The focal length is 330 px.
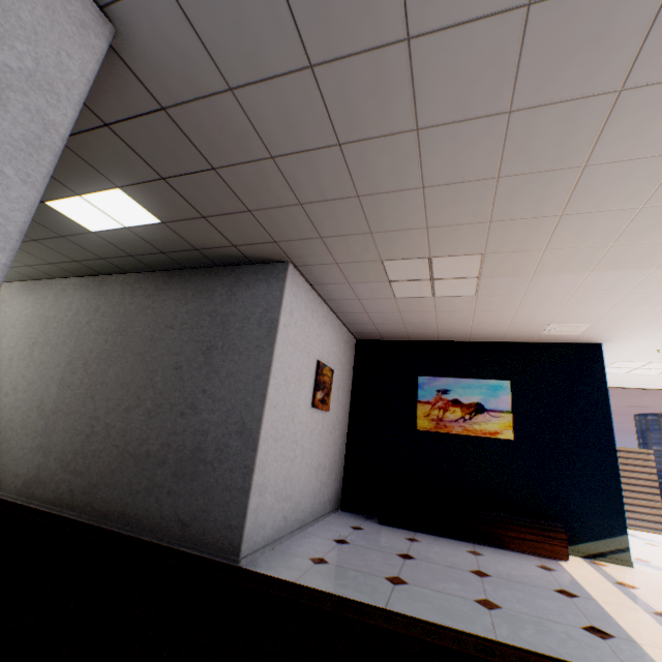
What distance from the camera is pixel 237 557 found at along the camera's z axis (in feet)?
9.58

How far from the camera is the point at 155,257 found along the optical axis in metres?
4.04

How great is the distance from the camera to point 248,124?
2115 mm

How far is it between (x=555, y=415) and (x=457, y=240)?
3.67 meters

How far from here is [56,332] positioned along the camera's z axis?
4715mm

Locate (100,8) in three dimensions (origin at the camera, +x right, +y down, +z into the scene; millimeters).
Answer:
(-1108, -1551, 1594)

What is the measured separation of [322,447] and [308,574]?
1944mm

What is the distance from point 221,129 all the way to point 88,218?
2.15m

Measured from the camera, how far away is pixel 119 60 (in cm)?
182

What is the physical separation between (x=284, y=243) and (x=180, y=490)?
8.87 feet

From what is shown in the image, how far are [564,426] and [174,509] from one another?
5317 mm

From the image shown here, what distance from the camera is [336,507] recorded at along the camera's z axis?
5.42 meters

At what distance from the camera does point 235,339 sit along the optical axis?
12.1 feet

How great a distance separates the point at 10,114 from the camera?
4.19 feet

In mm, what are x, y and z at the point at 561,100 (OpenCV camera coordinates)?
(1225, -1225, 1762)

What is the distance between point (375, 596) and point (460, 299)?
3243 mm

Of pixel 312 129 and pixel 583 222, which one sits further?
pixel 583 222

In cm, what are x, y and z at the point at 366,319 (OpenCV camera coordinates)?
(57, -19, 530)

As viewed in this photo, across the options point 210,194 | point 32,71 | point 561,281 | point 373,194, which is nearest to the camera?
point 32,71

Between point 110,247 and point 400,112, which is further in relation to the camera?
point 110,247

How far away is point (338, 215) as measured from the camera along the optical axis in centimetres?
289

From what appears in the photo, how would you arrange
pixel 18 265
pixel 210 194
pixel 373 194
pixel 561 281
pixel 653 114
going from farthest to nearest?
pixel 18 265 > pixel 561 281 > pixel 210 194 > pixel 373 194 > pixel 653 114

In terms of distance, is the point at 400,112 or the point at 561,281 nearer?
the point at 400,112
